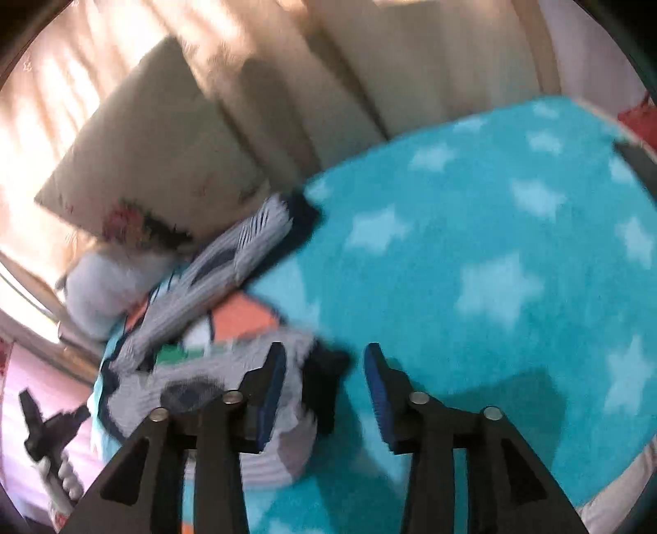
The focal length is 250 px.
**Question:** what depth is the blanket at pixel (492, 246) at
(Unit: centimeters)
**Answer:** Approximately 15.8 centimeters

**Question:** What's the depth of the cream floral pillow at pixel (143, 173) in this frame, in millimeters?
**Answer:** Approximately 191 millimeters

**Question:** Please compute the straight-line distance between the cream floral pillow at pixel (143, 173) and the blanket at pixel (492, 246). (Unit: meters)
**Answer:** Approximately 0.324 meters

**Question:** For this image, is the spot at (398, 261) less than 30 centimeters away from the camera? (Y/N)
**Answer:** Y

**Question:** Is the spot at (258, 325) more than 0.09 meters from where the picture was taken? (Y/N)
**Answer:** Y

